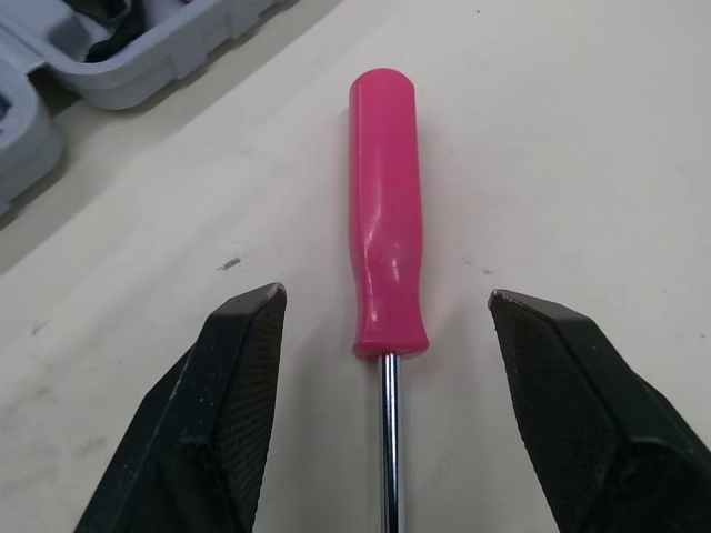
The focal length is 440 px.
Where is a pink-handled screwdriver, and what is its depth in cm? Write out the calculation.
Location: (386, 202)
Endpoints: (359, 302), (419, 299)
Apparent span = sqrt((419 - 359)^2 + (302 - 299)^2) = 60 px
Real span ≈ 1.5 cm
Distance = focal length * real span / apparent span = 440 * 1.5 / 60 = 11.0 cm
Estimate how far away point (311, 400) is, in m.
0.107
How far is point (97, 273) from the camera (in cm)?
12.0
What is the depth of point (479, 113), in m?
0.148
